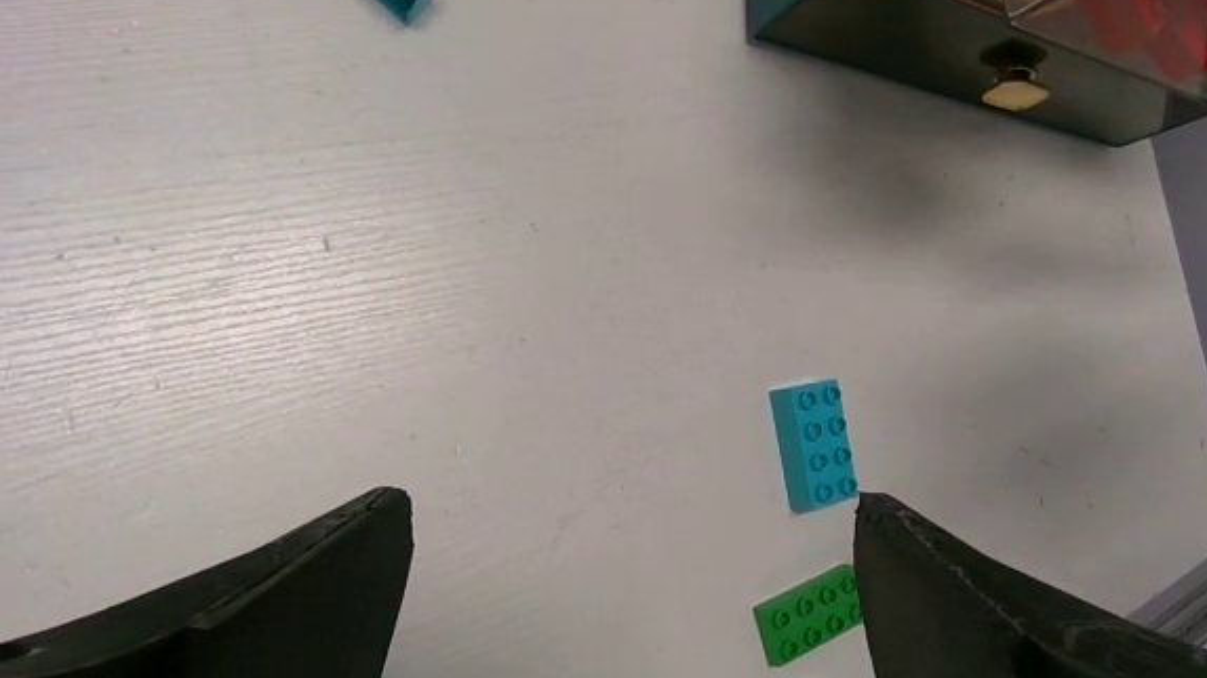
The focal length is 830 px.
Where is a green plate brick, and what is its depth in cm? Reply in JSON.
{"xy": [812, 613], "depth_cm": 42.5}
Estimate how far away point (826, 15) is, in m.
0.421
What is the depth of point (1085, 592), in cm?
55.0
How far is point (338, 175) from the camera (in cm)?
33.8
